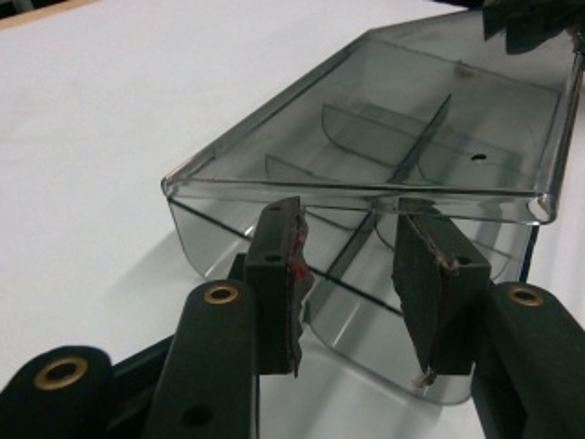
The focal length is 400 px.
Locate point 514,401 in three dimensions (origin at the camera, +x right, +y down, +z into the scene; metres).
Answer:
(0.035, 0.029, 0.060)

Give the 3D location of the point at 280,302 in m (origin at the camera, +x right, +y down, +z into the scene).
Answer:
(-0.002, 0.016, 0.076)

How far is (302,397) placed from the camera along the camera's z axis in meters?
0.140

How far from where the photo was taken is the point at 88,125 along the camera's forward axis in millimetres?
260

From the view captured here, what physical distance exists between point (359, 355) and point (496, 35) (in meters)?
0.211

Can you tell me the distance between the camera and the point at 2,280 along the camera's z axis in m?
0.176

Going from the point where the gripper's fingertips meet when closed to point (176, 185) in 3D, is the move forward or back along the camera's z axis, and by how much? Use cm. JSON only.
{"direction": "forward", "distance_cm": 3.5}

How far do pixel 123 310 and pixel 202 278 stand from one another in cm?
3.3

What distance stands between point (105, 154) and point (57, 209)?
0.155 ft

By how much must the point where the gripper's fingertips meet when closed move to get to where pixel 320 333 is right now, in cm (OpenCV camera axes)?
(-0.5, 3.6, 3.8)

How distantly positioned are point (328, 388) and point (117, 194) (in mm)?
147

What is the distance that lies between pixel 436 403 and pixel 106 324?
12.9cm

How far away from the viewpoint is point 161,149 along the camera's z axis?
243mm

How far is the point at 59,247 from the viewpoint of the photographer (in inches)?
7.42

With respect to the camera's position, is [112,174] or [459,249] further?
[112,174]

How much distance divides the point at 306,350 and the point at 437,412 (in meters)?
0.052

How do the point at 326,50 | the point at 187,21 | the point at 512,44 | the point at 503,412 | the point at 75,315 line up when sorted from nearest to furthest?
the point at 503,412, the point at 75,315, the point at 512,44, the point at 326,50, the point at 187,21

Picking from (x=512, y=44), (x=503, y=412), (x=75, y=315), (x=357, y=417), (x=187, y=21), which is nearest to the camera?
(x=503, y=412)

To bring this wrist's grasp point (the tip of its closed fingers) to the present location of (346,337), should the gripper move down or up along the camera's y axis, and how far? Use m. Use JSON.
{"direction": "down", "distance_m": 0.039}

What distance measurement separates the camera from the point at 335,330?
15.0 centimetres

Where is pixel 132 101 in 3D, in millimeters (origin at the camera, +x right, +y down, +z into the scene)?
(-111, -82, 281)

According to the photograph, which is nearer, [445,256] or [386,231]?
[445,256]

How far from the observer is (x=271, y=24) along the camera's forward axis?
386 millimetres

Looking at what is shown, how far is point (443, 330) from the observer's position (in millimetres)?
75

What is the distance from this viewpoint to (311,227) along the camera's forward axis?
194mm

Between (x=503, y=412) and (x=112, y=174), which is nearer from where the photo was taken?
(x=503, y=412)

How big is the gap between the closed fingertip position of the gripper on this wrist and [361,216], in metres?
0.089
